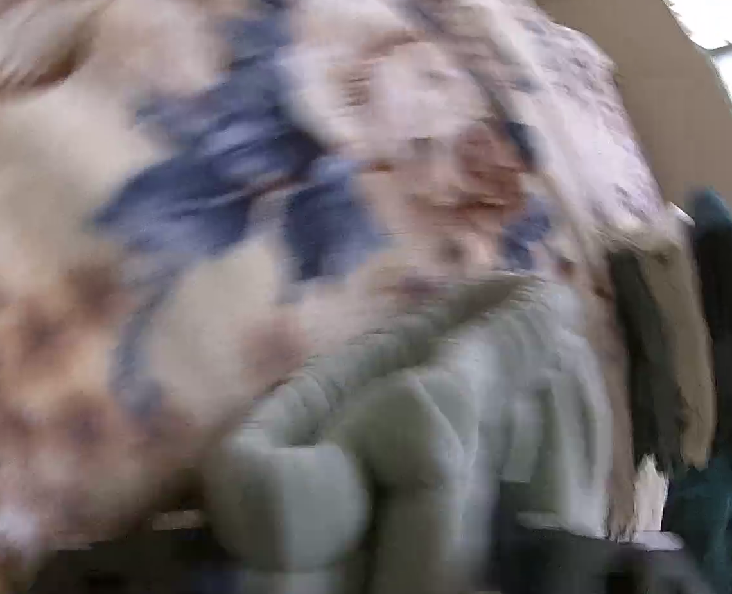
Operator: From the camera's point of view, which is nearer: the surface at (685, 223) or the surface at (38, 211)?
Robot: Of the surface at (685, 223) and the surface at (38, 211), the lower depth value goes to the surface at (38, 211).
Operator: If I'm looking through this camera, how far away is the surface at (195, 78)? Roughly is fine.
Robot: The range from the camera to the surface at (195, 78) is 13 centimetres.
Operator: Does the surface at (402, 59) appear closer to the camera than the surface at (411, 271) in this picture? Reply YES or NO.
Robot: NO.
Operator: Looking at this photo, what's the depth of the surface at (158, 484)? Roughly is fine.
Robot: The range from the camera to the surface at (158, 484) is 10 centimetres.
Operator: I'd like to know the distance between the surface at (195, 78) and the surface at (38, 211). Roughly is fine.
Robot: The straight-line distance between the surface at (195, 78) and the surface at (38, 211) is 8 centimetres.
